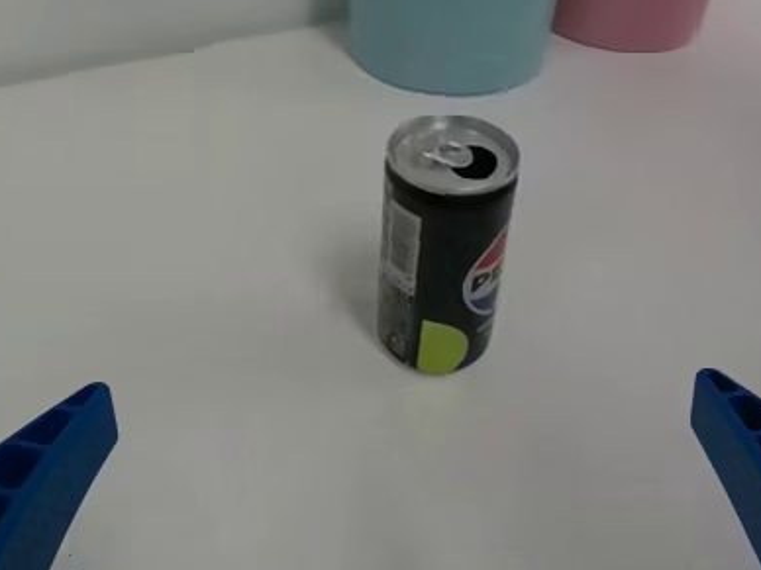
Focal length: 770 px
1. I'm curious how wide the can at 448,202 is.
4.9 cm
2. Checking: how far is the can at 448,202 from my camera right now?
28.5 cm
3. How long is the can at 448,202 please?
11.3 cm
